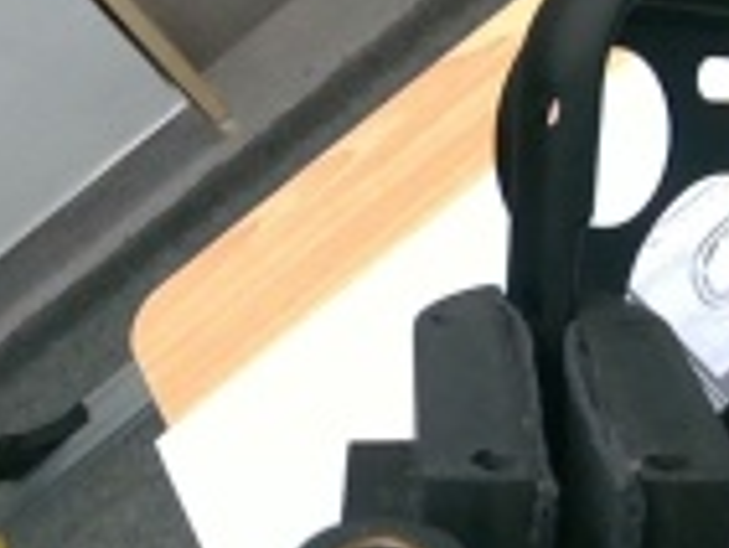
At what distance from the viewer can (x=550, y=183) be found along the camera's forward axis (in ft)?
0.334

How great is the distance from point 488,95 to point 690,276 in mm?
161

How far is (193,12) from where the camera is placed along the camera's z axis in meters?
1.803

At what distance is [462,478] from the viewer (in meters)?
0.078

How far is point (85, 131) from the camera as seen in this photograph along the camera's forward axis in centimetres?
150.6

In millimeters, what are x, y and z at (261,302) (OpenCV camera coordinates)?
(-43, 12, 480)

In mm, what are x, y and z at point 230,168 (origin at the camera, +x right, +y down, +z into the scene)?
(-180, -143, 1545)

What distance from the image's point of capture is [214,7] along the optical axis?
1783mm

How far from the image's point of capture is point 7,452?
1.358 meters

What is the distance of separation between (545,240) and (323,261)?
374 millimetres

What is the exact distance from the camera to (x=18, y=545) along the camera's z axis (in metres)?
1.355

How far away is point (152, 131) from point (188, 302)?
1.086m

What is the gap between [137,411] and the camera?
1379 mm

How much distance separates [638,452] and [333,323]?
1.153 ft

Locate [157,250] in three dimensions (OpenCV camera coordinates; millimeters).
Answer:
(-275, -30, 1526)

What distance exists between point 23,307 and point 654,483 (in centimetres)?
157.1

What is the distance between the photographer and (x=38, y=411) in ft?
4.791
